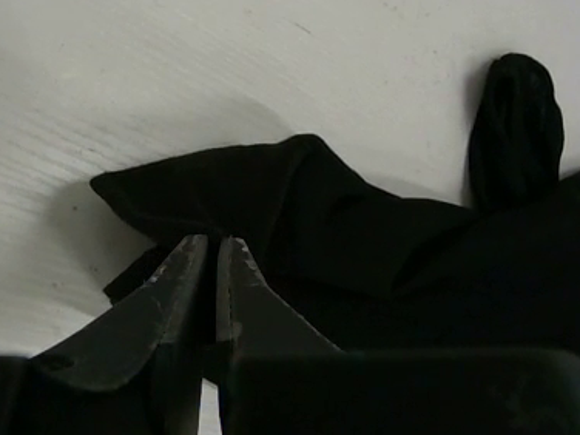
### From this vantage point, how far off is the point at (301,59)?
[A] 0.29 meters
[B] 0.06 meters
[C] 0.10 meters
[D] 0.17 meters
[A] 0.29 meters

### Estimate, in the real 3D scene, the distance from the point at (454,0) to the point at (298,175).
[A] 0.55 meters
[B] 0.18 meters
[C] 0.31 meters
[B] 0.18 meters

### The point at (454,0) closer than the point at (238,329)?
[A] No
[B] Yes
[A] No

### Which of these two is further from the camera: the point at (267,57), the point at (31,39)?
[A] the point at (31,39)
[B] the point at (267,57)
[B] the point at (267,57)

### Distance between the point at (238,329) and the point at (267,57) please
[A] 0.21 meters
[B] 0.31 meters
[C] 0.64 meters
[D] 0.44 meters
[A] 0.21 meters

